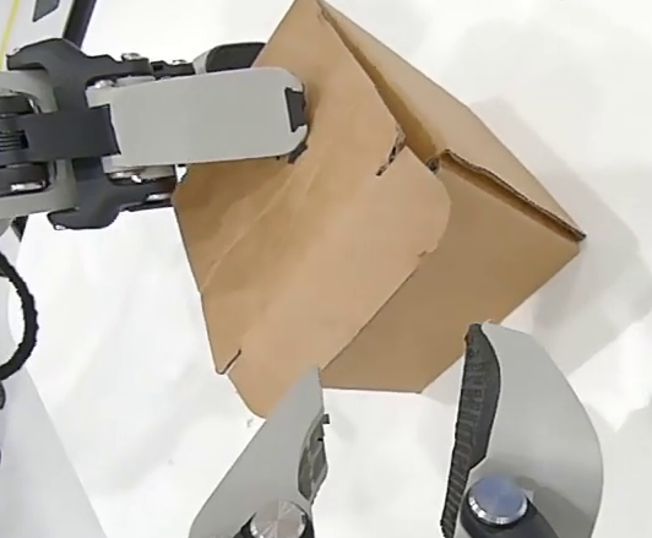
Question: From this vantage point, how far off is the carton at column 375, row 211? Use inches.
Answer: 5.7 inches

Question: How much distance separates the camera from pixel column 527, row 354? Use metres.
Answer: 0.105 metres

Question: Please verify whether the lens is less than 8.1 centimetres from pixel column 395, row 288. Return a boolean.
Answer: false

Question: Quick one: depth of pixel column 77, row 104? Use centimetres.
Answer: 16.3 centimetres

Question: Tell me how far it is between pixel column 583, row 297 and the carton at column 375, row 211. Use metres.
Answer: 0.079 metres

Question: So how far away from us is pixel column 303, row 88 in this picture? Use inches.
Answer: 6.1 inches

